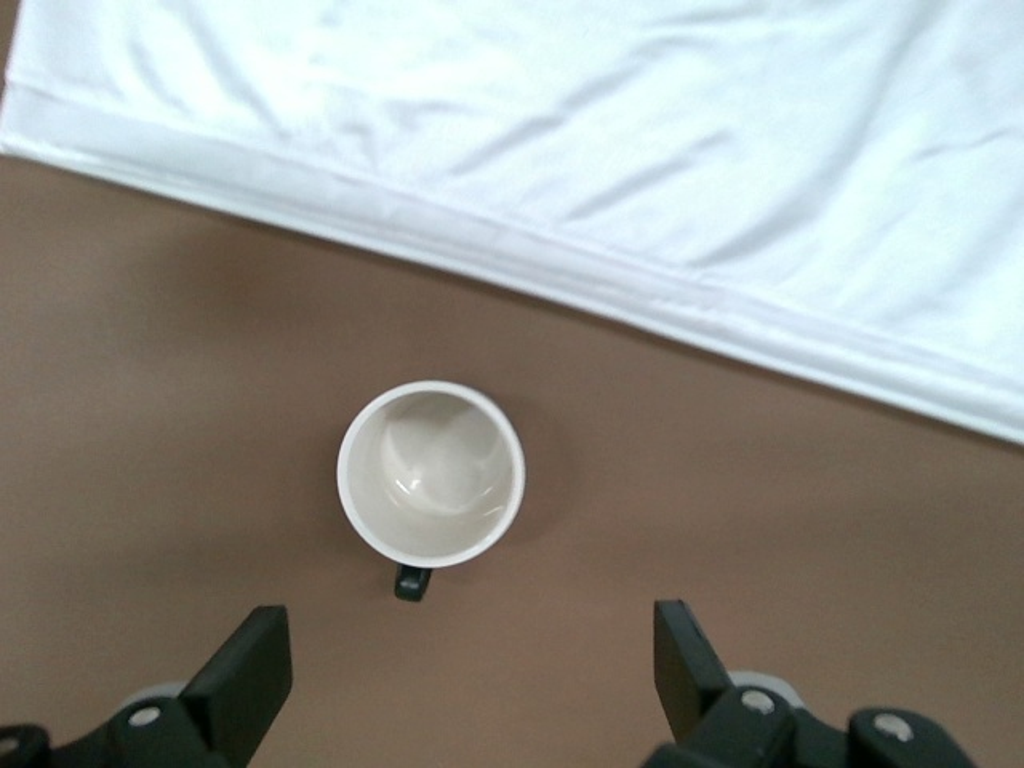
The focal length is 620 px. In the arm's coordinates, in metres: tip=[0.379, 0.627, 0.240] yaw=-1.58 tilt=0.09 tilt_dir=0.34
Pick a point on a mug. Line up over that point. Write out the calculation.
Mug: at (432, 464)
Where the gripper would land: (505, 478)
Offset right in the picture ≈ -0.046 m
Offset up in the picture ≈ 0.005 m
Picture right, in the arm's axes = (cos(yaw), sin(yaw)) = (cos(-1.58), sin(-1.58)) = (-0.009, -1.000)
Picture up, in the arm's axes = (-sin(yaw), cos(yaw)) = (1.000, -0.009)
Move = offset right · picture right + offset up · picture up = -0.046 · (-0.009, -1.000) + 0.005 · (1.000, -0.009) = (0.005, 0.046) m
New position = tip + move = (0.379, 0.627) + (0.005, 0.046) = (0.384, 0.673) m
Length of the move = √(0.005² + 0.046²) = 0.046 m
Lined up before moving (within 0.02 m)? 0.046 ≥ 0.02, so no
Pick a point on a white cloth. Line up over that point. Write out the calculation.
White cloth: at (776, 184)
Where the gripper would land: (505, 478)
Offset right in the picture ≈ 0.173 m
Offset up in the picture ≈ 0.177 m
Picture right, in the arm's axes = (cos(yaw), sin(yaw)) = (cos(-1.58), sin(-1.58)) = (-0.009, -1.000)
Picture up, in the arm's axes = (-sin(yaw), cos(yaw)) = (1.000, -0.009)
Move = offset right · picture right + offset up · picture up = 0.173 · (-0.009, -1.000) + 0.177 · (1.000, -0.009) = (0.175, -0.175) m
New position = tip + move = (0.379, 0.627) + (0.175, -0.175) = (0.554, 0.452) m
Length of the move = √(0.175² + (-0.175)²) = 0.247 m
Lined up before moving (within 0.02 m)? 0.247 ≥ 0.02, so no
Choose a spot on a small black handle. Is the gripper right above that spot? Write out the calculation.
Small black handle: at (410, 580)
Where the gripper would land: (505, 478)
Offset right in the picture ≈ -0.055 m
Offset up in the picture ≈ -0.059 m
Picture right, in the arm's axes = (cos(yaw), sin(yaw)) = (cos(-1.58), sin(-1.58)) = (-0.009, -1.000)
Picture up, in the arm's axes = (-sin(yaw), cos(yaw)) = (1.000, -0.009)
Move = offset right · picture right + offset up · picture up = -0.055 · (-0.009, -1.000) + (-0.059) · (1.000, -0.009) = (-0.059, 0.056) m
New position = tip + move = (0.379, 0.627) + (-0.059, 0.056) = (0.320, 0.683) m
Length of the move = √((-0.059)² + 0.056²) = 0.081 m
Lined up (within 0.02 m)? 0.081 ≥ 0.02, so no
